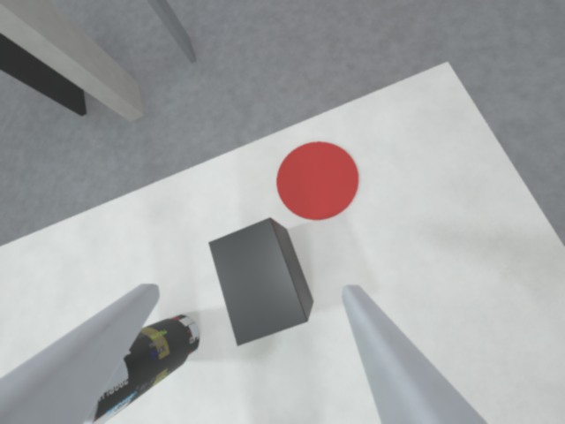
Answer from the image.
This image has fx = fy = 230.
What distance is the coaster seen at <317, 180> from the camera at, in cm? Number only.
28.0
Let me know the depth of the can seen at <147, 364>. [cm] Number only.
19.3
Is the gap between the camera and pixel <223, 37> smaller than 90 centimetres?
No
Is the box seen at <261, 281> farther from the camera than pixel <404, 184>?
No
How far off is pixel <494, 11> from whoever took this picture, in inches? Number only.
48.4
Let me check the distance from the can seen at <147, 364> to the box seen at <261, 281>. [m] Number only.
0.118
